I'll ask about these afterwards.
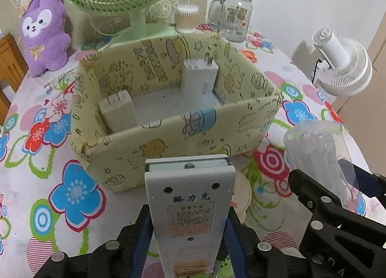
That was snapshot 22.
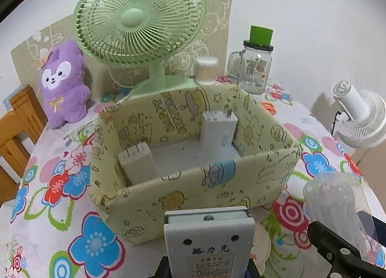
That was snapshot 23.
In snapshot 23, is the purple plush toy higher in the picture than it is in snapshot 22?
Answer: no
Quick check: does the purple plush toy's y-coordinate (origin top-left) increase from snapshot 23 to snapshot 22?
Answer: no
